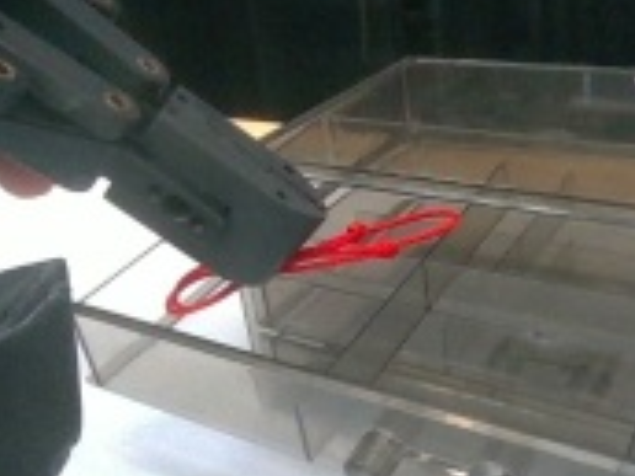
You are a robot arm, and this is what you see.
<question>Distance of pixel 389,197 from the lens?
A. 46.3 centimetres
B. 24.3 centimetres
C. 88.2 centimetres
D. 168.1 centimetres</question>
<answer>B. 24.3 centimetres</answer>
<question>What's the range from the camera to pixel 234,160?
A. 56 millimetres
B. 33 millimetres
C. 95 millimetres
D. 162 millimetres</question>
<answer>D. 162 millimetres</answer>
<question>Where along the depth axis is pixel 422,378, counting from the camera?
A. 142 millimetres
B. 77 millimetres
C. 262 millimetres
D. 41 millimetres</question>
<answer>C. 262 millimetres</answer>
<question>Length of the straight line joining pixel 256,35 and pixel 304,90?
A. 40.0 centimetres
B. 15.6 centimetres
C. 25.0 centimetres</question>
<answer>B. 15.6 centimetres</answer>
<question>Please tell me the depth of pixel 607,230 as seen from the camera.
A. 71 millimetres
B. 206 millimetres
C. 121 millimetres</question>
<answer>B. 206 millimetres</answer>
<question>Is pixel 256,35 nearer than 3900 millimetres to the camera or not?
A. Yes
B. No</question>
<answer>A. Yes</answer>
